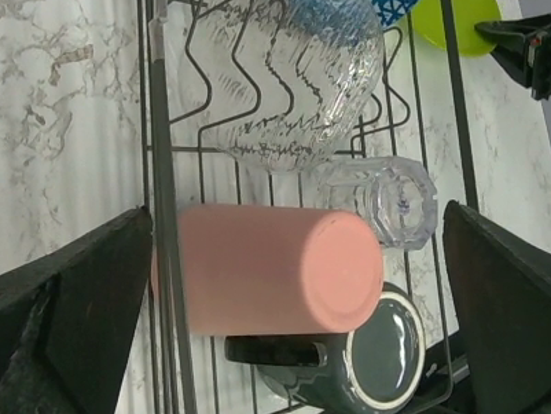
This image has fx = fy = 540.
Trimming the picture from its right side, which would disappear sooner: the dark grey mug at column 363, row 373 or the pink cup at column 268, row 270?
the dark grey mug

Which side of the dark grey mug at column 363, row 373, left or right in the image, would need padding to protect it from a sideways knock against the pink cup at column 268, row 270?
left

